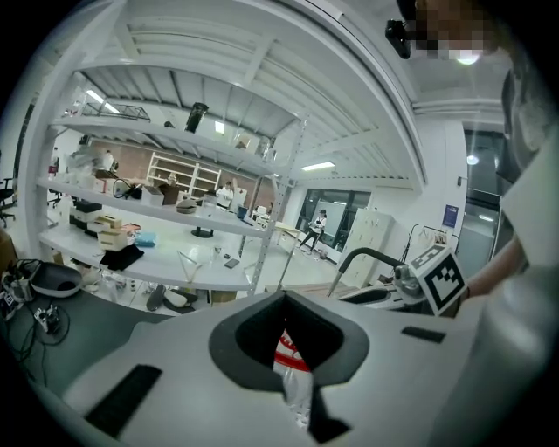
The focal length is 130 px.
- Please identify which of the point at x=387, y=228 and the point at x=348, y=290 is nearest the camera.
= point at x=348, y=290
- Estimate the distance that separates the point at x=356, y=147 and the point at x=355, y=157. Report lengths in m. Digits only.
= 0.42
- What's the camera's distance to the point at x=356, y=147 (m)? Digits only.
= 2.30
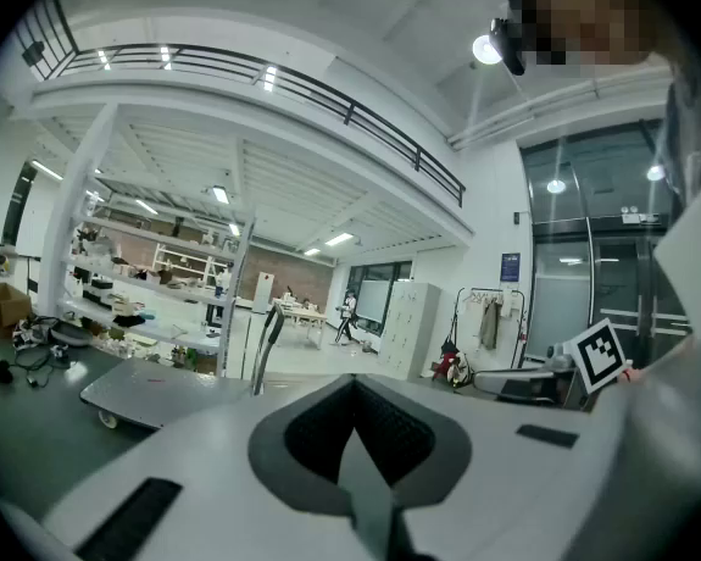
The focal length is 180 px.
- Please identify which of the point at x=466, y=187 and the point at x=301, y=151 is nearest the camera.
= point at x=301, y=151
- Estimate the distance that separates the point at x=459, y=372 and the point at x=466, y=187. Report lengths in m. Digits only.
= 3.47
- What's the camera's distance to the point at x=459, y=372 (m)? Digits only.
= 2.22
